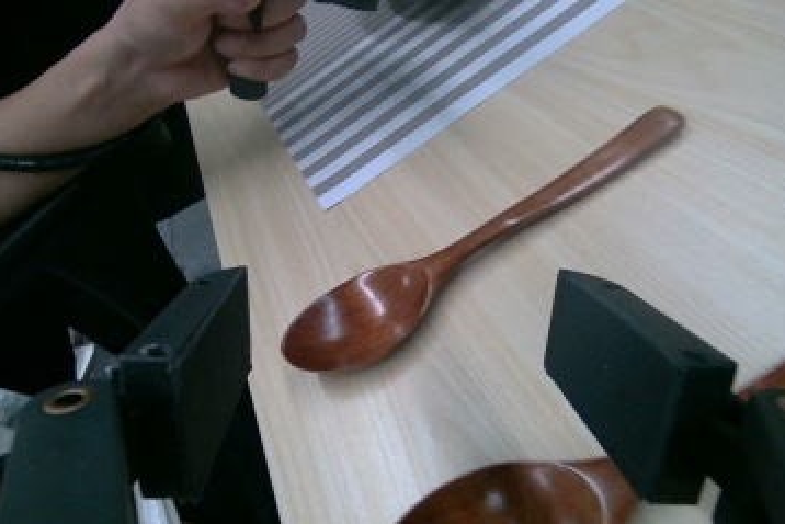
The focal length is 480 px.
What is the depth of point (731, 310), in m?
0.146
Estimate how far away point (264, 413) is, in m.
0.205
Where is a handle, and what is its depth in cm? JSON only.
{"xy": [248, 90], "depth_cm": 29.3}
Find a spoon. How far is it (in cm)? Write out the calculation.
Pixel: (351, 327)
Opposite edges: (291, 363), (677, 132)
Size in the image = sqrt((677 - 291)^2 + (363 - 132)^2) = 450 px
Real size ≈ 17.9 cm
Depth = focal length * real size / size in the image = 480 * 17.9 / 450 = 19.1 cm
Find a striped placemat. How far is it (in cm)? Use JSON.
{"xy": [402, 64], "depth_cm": 31.7}
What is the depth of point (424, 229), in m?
0.224
